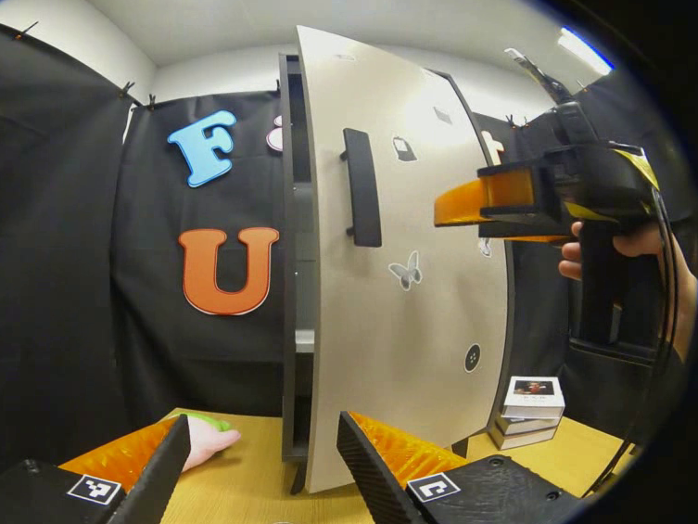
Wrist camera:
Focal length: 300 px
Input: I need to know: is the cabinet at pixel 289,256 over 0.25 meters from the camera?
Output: Yes
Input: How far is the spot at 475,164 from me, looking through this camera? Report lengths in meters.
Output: Approx. 0.428 meters
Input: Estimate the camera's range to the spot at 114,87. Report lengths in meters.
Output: Approx. 0.626 meters
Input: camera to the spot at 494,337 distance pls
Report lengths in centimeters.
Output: Approx. 39.4 centimeters
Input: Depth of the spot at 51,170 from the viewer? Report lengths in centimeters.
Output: Approx. 45.2 centimeters
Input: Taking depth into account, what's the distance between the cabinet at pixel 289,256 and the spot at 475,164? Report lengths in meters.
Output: Approx. 0.340 meters
